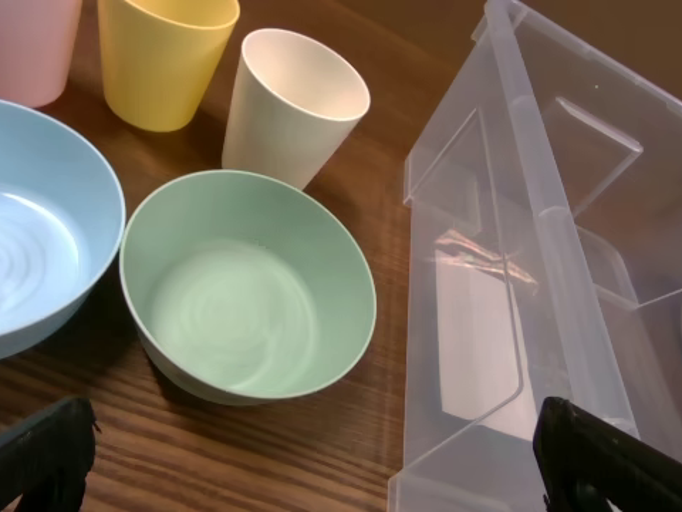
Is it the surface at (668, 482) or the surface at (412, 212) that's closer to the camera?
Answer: the surface at (668, 482)
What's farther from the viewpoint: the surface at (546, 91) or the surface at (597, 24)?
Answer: the surface at (597, 24)
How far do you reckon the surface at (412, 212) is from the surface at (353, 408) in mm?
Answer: 157 millimetres
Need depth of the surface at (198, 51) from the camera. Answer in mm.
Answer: 243 millimetres
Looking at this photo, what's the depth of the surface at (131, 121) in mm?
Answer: 280 millimetres
